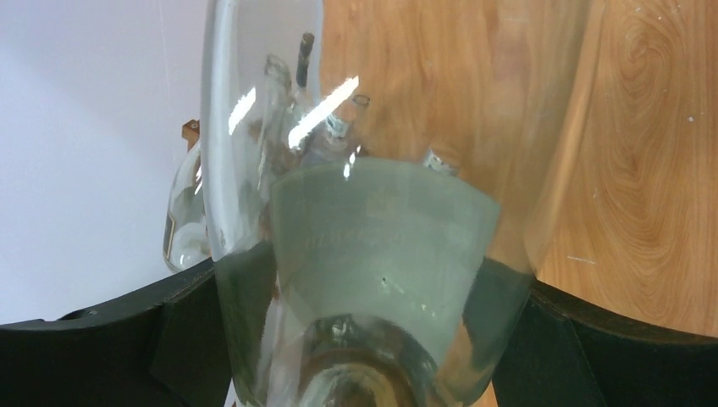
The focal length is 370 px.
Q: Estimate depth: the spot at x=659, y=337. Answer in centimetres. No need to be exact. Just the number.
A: 6
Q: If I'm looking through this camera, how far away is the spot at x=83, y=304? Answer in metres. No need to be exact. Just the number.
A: 0.53
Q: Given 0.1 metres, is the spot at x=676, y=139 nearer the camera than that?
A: No.
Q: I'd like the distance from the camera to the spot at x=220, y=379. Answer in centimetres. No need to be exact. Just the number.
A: 11
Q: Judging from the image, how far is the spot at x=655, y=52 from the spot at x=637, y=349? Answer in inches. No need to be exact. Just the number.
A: 11
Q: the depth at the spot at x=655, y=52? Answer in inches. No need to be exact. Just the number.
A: 10
